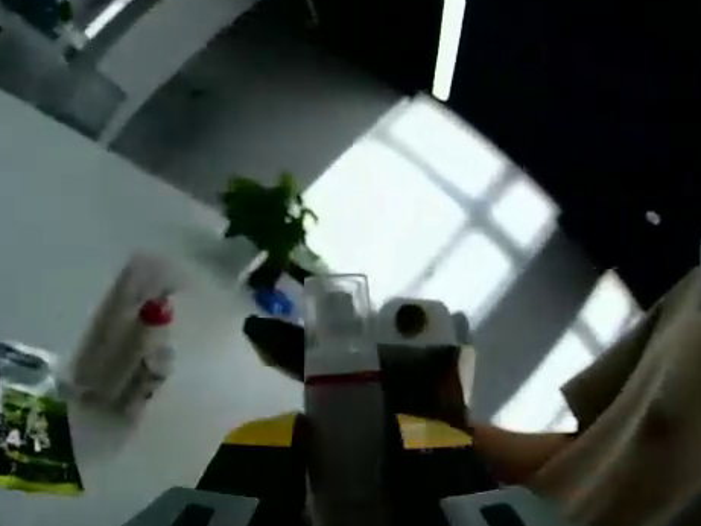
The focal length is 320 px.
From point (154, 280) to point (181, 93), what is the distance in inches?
129.59

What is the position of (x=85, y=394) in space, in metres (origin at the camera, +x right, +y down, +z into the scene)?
(-0.265, 0.129, 0.222)

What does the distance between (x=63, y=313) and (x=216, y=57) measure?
338.9 centimetres

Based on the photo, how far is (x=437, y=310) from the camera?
0.253m

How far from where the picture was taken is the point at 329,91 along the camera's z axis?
2.577m

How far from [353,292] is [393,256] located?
2.312 metres

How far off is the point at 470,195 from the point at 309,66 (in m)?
1.872

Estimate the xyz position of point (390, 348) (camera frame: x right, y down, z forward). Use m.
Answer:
(0.031, 0.066, 0.244)

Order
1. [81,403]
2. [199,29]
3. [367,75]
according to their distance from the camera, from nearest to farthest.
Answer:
[81,403]
[199,29]
[367,75]

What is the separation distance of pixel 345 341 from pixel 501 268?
2542 mm

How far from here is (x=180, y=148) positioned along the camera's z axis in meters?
2.551

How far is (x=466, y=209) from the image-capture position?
7.976 ft

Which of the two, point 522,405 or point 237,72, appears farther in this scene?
point 237,72

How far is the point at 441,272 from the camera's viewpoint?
237.8 cm

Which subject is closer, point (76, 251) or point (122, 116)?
point (76, 251)

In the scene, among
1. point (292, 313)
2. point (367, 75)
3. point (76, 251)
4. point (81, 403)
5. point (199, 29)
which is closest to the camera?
point (81, 403)

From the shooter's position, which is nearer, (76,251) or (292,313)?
(76,251)

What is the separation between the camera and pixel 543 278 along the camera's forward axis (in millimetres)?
2320

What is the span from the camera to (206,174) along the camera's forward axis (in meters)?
2.525

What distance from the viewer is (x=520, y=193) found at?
7.965 ft

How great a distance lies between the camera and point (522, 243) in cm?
237.4

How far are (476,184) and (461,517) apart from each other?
2.699 meters

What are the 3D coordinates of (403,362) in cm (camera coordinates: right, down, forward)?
(4.2, 7.7, 24.1)
